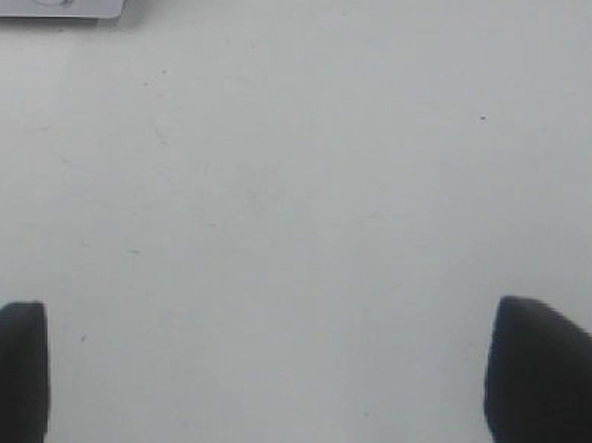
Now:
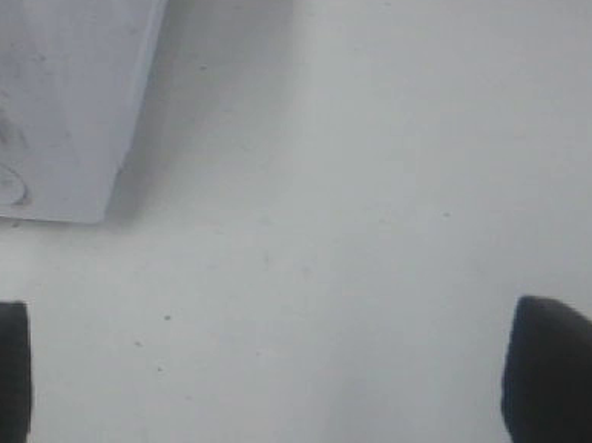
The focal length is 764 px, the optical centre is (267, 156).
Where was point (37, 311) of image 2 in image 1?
[80, 74]
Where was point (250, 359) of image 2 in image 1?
[220, 93]
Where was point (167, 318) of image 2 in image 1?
[165, 74]
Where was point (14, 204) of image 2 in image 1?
[62, 3]
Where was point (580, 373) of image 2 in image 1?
on the gripper
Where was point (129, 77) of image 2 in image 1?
out of view
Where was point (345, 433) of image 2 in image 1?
[280, 124]
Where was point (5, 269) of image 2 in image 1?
[56, 53]
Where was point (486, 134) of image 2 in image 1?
out of view
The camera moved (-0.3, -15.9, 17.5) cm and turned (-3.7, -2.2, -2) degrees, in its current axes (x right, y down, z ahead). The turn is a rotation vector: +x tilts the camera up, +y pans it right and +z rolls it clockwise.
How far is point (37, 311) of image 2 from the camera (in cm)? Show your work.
In image 1: (80, 74)
Lens distortion: small
Corrected for the turn = (80, 74) rotated by (3.7, 2.2, 2) degrees = (113, 19)
Shift in y = 19 - 311 = -292 px
Pixels from centre = 19 - 156 = -137 px
Depth = (focal length · move down - pixels from centre · move ahead) / shift = (764 · (-15.9) - (-137) · 17.5) / (-292) = (-12147.6 - (-2397.5)) / (-292) = -9750.1 / (-292) = 33.4 cm
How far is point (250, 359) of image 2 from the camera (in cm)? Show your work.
In image 1: (220, 93)
Lens distortion: small
Corrected for the turn = (220, 93) rotated by (3.7, 2.2, 2) degrees = (252, 42)
Shift in y = 42 - 359 = -317 px
Pixels from centre = 42 - 156 = -114 px
Depth = (focal length · move down - pixels from centre · move ahead) / shift = (764 · (-15.9) - (-114) · 17.5) / (-317) = (-12147.6 - (-1995)) / (-317) = -10152.6 / (-317) = 32.0 cm
